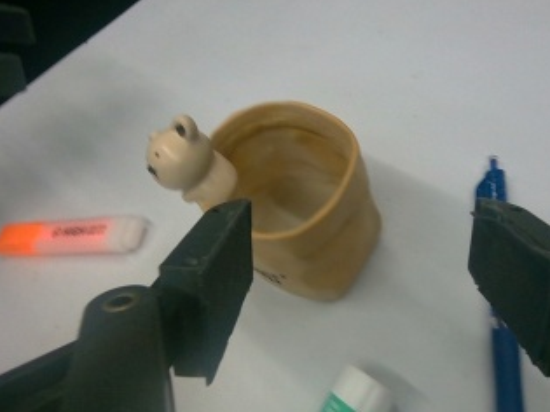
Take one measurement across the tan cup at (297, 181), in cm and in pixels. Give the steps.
Real span ≈ 9.9 cm
Edges: (270, 104), (338, 297)
Apparent span = √((338 − 270)² + (297 − 104)²) = 205 px
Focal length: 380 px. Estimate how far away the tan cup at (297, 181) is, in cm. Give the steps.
Depth = focal length × real span / apparent span = 380 × 9.9 / 205 = 18.4 cm
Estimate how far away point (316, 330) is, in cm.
19.4
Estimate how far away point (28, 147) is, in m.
0.35
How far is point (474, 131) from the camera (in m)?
0.23
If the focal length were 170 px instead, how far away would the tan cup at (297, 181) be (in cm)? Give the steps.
Depth = focal length × real span / apparent span = 170 × 9.9 / 205 = 8.2 cm
